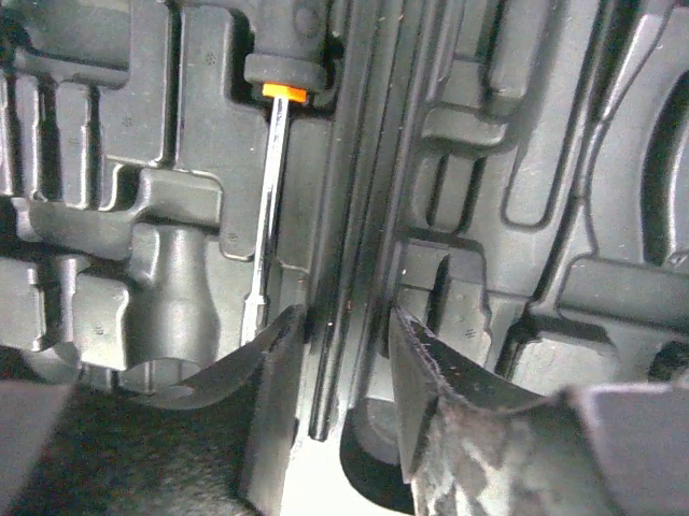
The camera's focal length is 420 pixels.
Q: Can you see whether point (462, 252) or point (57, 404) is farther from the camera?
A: point (462, 252)
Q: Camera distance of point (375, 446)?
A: 0.179 m
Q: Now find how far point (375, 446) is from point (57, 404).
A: 0.164 m
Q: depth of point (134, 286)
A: 0.162 m
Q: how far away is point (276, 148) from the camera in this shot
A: 0.135 m
